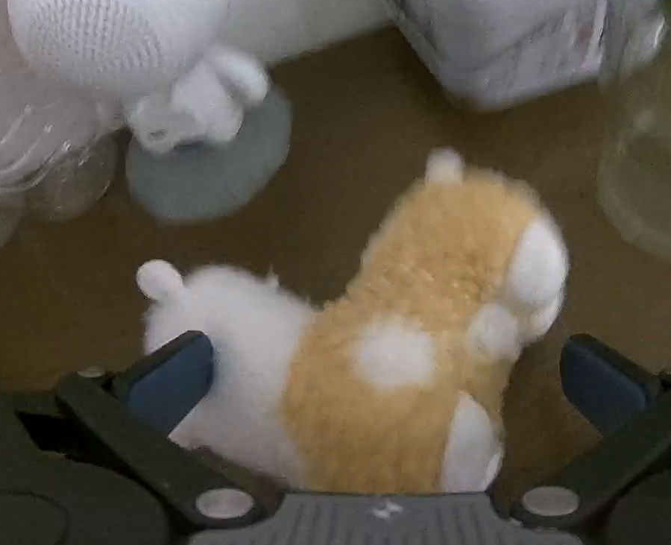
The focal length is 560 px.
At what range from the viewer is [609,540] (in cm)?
5.2

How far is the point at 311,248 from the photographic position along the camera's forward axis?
0.218 meters

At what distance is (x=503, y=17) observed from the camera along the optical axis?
0.598ft

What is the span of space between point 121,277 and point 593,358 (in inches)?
7.58

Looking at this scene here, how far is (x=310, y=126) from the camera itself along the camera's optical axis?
0.800ft

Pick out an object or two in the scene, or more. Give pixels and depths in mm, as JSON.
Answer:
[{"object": "tin box", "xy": [507, 23], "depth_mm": 185}]

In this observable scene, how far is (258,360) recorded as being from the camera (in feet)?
0.479

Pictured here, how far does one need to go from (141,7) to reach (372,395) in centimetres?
12.9

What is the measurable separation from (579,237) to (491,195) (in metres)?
0.076

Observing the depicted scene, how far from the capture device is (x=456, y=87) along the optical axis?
0.223m

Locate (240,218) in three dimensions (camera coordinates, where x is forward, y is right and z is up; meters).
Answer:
(0.232, -0.040, 0.022)

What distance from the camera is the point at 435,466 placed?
129 millimetres

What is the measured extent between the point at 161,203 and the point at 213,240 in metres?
0.033

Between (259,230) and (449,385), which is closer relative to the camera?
(449,385)

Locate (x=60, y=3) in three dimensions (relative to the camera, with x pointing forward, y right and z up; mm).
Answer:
(141, -86, 78)

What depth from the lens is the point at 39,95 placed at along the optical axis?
196mm

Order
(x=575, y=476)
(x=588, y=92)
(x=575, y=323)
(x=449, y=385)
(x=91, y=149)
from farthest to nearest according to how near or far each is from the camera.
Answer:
(x=91, y=149) > (x=588, y=92) > (x=575, y=323) > (x=449, y=385) > (x=575, y=476)

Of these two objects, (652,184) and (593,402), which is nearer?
(593,402)
